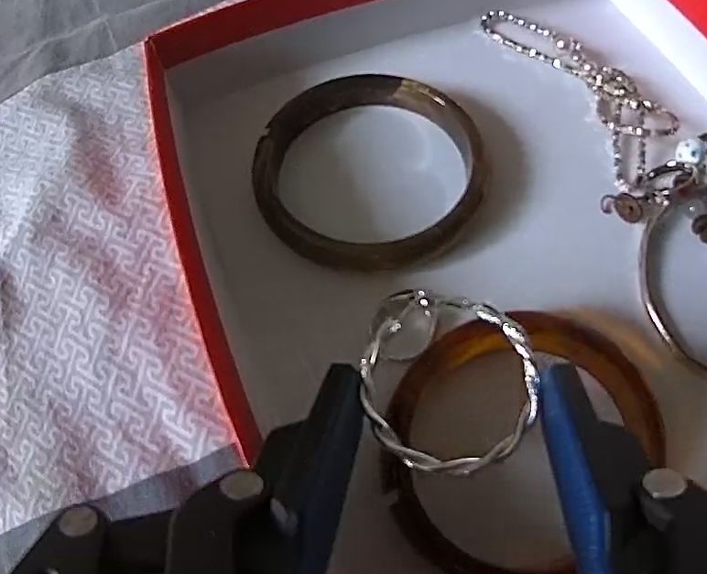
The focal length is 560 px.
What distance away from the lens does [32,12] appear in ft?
0.86

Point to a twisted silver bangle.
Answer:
(448,395)

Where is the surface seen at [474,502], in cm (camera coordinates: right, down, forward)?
(2.9, 5.6, 13.5)

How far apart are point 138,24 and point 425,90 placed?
0.15 meters

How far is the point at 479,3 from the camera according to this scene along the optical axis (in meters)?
0.20

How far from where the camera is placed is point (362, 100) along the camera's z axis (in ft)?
0.64

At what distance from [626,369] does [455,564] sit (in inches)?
2.69

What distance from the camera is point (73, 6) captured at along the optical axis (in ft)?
0.84

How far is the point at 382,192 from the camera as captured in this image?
17.9 cm

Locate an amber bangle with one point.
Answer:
[535,468]

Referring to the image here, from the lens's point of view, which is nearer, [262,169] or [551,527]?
[551,527]

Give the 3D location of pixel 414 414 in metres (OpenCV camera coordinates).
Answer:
(0.015, 0.034, 0.147)

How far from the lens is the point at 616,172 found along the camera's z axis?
17.4 centimetres

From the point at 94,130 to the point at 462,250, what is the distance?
151 millimetres

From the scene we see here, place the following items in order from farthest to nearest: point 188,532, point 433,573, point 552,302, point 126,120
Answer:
1. point 126,120
2. point 552,302
3. point 433,573
4. point 188,532

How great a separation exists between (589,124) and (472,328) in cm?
9.5

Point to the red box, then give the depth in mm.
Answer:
(187, 202), 152 mm

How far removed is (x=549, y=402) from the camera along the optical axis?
0.348 feet

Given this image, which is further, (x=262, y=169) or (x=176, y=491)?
(x=262, y=169)

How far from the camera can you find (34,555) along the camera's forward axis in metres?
0.07
